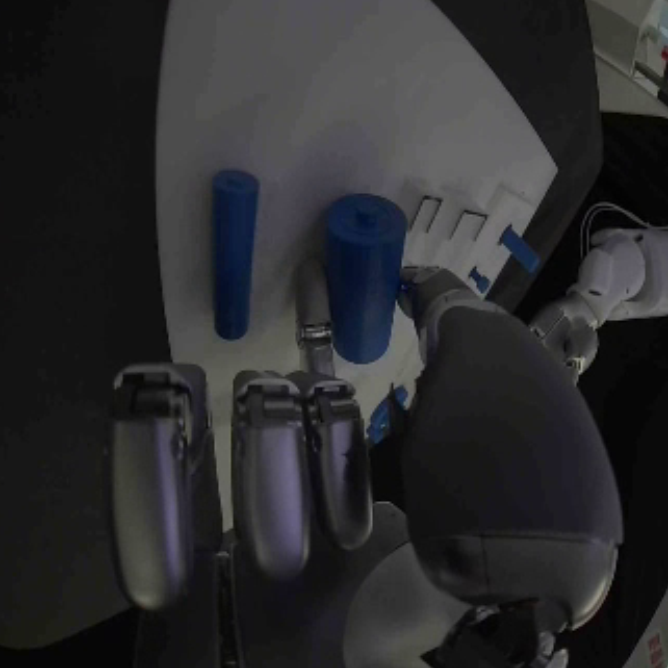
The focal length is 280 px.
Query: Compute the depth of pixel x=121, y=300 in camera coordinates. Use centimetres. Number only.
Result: 8.7
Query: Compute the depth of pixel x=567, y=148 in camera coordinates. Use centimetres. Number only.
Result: 22.9
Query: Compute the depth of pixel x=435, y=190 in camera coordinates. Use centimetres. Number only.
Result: 14.8
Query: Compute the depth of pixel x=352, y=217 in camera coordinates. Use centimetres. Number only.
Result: 10.8
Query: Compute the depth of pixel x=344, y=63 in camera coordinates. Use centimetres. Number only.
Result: 7.9
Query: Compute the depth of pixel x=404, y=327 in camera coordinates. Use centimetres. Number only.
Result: 23.8
